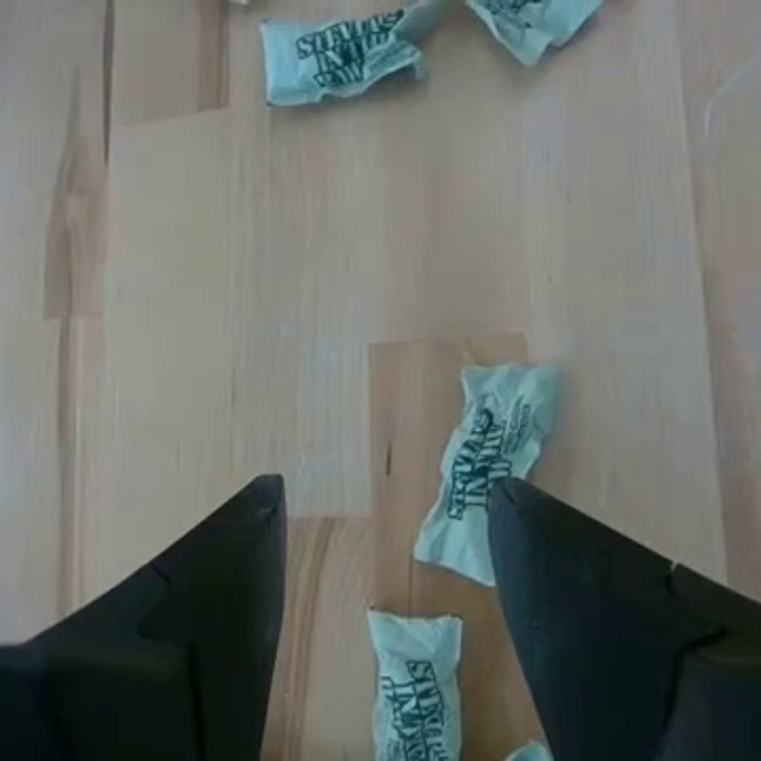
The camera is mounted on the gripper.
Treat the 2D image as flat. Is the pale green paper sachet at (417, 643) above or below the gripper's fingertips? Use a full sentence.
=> In the 2D image, the pale green paper sachet at (417, 643) is below the gripper's fingertips.
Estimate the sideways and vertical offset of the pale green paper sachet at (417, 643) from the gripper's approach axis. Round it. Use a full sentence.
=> To line the gripper up with the pale green paper sachet at (417, 643) in its own frame, it should move 1 cm to the right and 6 cm down.
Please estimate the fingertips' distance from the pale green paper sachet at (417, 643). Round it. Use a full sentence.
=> Measured at the fingertips, my distance to the pale green paper sachet at (417, 643) is 8 cm.
